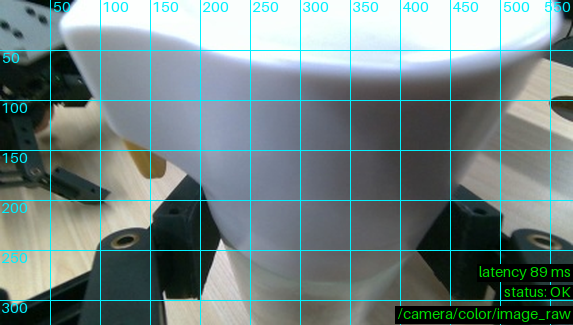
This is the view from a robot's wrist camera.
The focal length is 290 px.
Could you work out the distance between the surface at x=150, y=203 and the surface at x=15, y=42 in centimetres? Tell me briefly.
~13.0 cm

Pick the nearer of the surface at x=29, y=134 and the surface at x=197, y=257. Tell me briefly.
The surface at x=197, y=257, it seems.

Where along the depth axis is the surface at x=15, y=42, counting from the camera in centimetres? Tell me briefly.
The camera is 18.1 cm from the surface at x=15, y=42.

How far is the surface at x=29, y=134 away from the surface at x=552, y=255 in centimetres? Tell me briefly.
~28.5 cm

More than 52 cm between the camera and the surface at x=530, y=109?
Nope

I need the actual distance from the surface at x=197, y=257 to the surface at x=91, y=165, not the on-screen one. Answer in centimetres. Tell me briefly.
Roughly 23.0 cm.

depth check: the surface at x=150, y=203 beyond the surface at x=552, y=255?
Yep

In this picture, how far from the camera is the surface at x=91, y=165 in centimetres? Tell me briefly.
The depth is 25.1 cm.

